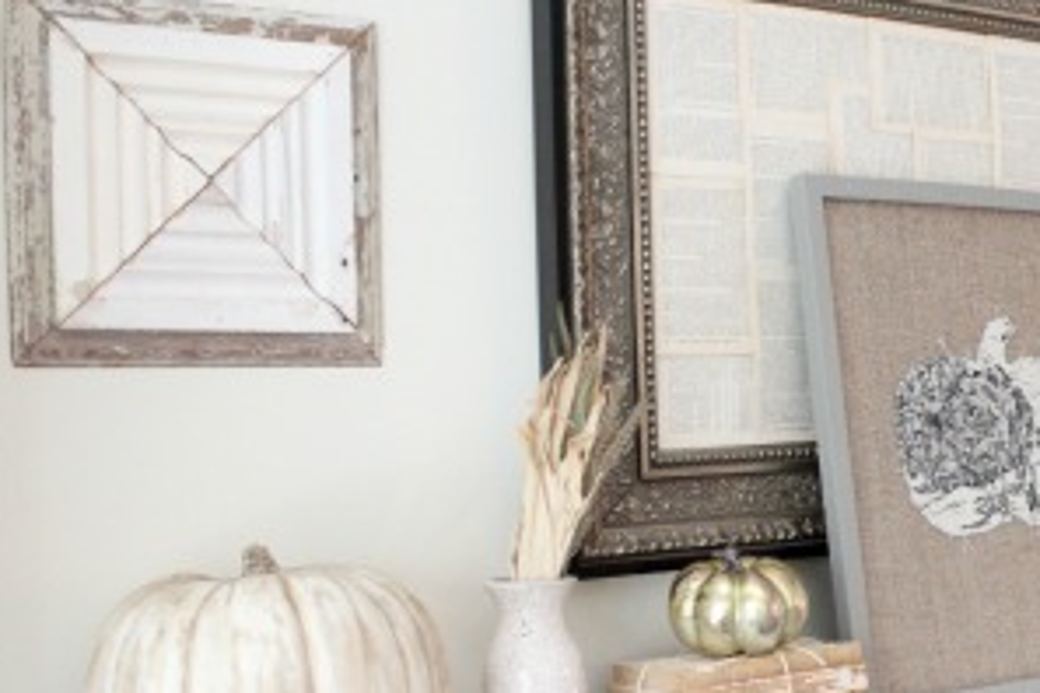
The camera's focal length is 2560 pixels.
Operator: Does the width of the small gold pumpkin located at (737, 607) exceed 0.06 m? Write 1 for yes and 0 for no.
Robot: 1
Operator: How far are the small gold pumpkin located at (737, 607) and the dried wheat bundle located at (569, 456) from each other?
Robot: 0.19 m
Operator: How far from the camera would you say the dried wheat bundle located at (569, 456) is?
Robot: 2.03 m
